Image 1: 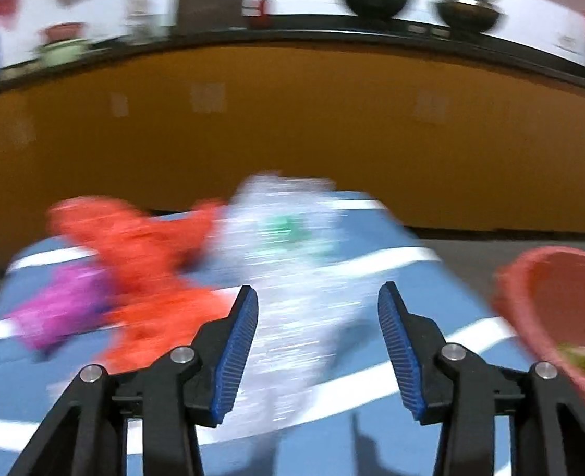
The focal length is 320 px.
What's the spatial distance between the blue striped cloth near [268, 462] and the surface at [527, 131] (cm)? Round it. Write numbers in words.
One hundred twenty-six centimetres.
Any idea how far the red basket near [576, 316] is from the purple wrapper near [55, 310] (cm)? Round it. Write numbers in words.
Seventy centimetres.
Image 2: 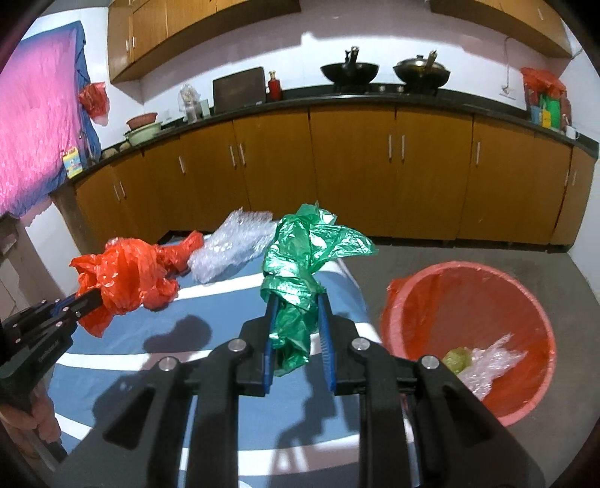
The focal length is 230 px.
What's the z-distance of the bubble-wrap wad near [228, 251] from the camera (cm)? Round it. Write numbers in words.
Thirty-six centimetres.
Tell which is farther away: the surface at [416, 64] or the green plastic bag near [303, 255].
The surface at [416, 64].
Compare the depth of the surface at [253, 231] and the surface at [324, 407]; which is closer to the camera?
The surface at [324, 407].
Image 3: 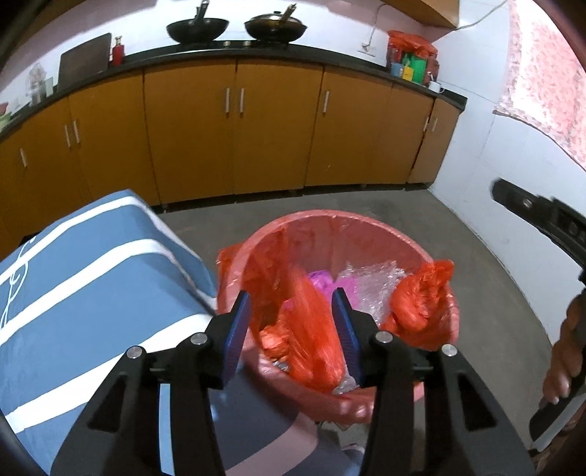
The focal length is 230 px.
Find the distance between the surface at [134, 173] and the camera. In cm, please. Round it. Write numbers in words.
Eighty-one centimetres.
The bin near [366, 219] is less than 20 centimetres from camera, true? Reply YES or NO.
NO.
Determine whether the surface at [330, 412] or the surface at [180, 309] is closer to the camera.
The surface at [330, 412].
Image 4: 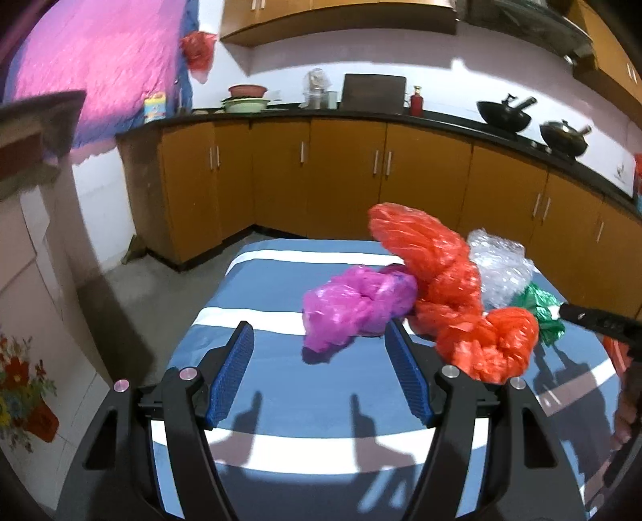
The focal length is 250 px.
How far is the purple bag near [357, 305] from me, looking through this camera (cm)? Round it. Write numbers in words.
Twenty-one centimetres.
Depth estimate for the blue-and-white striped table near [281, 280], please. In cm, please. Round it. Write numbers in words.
Thirty centimetres.
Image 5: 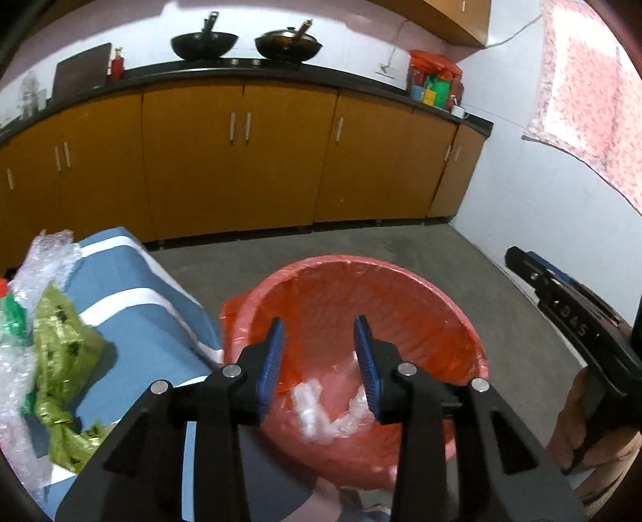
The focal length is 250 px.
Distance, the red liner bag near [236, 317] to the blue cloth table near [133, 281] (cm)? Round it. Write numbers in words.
Fourteen centimetres.
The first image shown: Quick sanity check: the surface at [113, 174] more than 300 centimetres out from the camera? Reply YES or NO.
NO.
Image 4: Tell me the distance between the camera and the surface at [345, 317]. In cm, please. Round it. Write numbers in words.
Nineteen centimetres.
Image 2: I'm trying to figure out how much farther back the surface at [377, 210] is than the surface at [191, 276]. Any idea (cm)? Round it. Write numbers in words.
Seventy-one centimetres.
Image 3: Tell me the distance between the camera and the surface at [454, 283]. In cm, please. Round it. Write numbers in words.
Ninety-one centimetres.
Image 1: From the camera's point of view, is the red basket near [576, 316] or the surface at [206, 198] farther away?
The surface at [206, 198].
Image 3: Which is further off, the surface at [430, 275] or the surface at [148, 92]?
The surface at [148, 92].
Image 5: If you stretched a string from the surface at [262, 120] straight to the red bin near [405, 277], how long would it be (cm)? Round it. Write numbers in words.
Eighty centimetres.
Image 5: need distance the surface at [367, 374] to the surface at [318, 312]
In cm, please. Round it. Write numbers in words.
Twenty-eight centimetres.
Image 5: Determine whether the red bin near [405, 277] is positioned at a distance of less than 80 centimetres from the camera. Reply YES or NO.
YES.
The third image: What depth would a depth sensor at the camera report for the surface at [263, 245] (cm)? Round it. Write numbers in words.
Twenty-eight centimetres.
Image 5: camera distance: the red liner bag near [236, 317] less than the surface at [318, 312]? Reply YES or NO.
YES.
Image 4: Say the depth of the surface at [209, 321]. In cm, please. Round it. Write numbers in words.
Twenty-three centimetres.
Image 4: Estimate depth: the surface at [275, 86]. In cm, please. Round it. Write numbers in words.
One hundred fifty-nine centimetres.
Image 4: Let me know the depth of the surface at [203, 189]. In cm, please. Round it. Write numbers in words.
One hundred ten centimetres.
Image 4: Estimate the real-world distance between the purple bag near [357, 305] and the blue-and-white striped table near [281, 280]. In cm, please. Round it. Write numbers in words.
Twelve centimetres.
